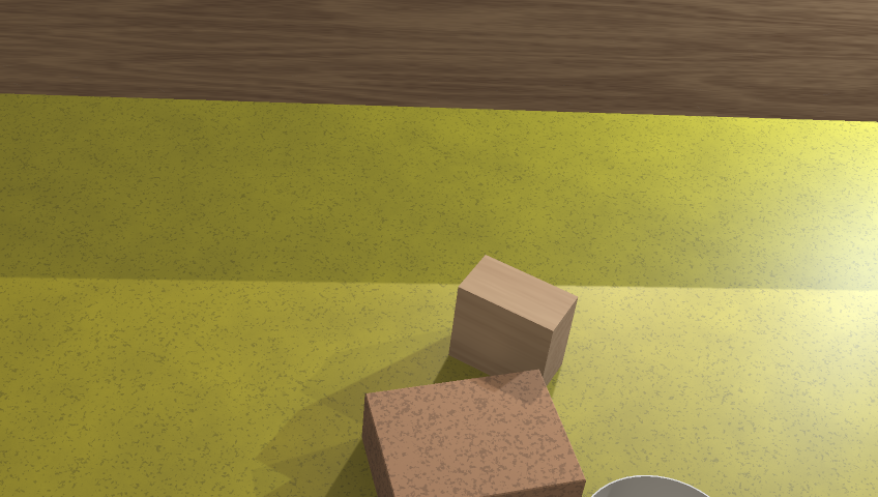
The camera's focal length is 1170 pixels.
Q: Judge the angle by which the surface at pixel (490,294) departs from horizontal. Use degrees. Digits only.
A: 1
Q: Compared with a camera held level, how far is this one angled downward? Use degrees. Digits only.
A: 42
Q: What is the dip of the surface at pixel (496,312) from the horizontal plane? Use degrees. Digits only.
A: 90
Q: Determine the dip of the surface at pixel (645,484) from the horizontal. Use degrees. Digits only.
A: 81
